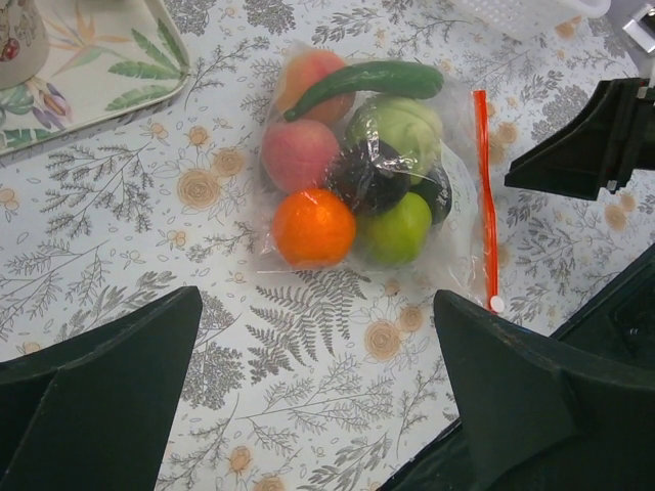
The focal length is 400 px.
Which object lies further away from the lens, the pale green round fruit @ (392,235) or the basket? The basket
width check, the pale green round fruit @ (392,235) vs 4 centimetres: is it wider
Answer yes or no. Yes
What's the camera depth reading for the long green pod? 36.8 centimetres
